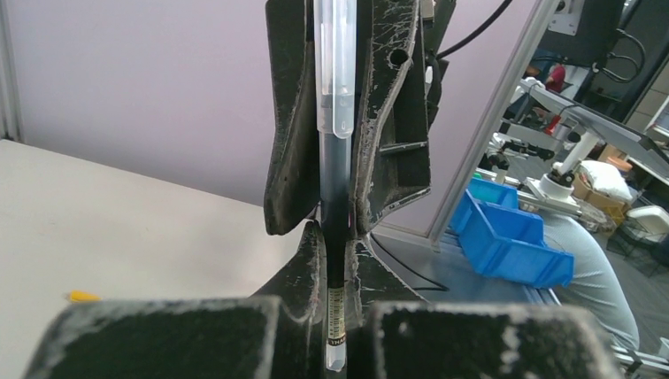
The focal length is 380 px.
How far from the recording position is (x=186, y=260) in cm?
67.7

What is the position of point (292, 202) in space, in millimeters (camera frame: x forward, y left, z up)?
(135, 15, -4)

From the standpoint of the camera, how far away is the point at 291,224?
0.442 feet

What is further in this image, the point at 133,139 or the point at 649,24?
the point at 649,24

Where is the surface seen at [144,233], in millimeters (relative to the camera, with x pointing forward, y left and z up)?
(708, 351, -81)

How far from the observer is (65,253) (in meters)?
0.621

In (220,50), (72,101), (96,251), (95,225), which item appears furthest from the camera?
(72,101)

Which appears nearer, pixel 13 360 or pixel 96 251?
pixel 13 360

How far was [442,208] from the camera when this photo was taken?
908mm

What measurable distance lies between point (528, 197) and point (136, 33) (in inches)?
48.18

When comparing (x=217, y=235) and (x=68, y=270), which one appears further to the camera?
(x=217, y=235)

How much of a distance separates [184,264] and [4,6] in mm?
643

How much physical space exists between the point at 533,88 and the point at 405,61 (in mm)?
979

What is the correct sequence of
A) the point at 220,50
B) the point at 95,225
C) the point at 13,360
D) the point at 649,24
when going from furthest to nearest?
the point at 649,24 → the point at 220,50 → the point at 95,225 → the point at 13,360

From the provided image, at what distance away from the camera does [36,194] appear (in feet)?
2.367

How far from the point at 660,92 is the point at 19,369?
5.459m

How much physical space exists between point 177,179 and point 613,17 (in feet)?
3.184

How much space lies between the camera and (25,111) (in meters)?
0.869

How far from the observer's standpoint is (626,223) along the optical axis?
10.837 ft

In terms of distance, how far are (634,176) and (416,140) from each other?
5.068m

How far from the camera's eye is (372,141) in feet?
0.448

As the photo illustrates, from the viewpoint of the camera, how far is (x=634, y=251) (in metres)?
3.155

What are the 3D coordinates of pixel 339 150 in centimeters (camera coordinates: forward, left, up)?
(12.3, -0.2, 1.3)
